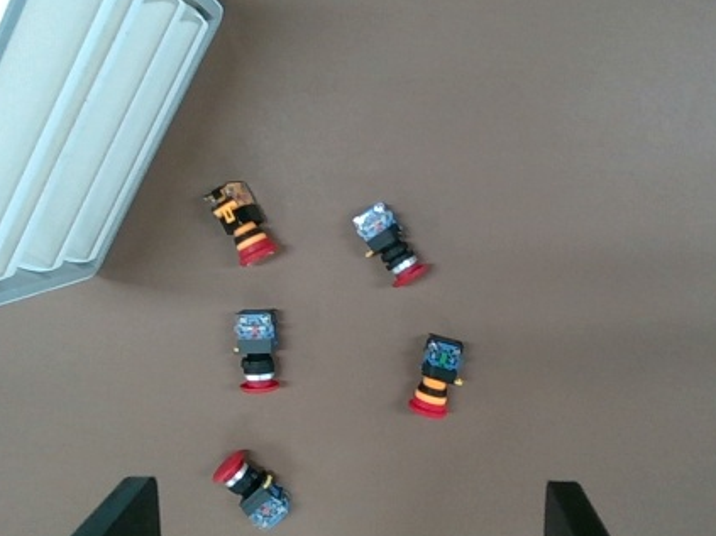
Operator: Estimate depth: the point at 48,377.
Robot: 67.4 cm
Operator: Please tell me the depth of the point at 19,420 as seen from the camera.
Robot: 68.1 cm
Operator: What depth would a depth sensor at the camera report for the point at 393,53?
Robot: 61.3 cm
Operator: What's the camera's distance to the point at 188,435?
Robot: 67.3 cm
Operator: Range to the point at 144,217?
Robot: 64.7 cm
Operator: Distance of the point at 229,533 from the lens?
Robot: 68.5 cm
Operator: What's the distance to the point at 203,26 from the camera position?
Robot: 59.6 cm
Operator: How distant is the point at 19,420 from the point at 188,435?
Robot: 17.4 cm
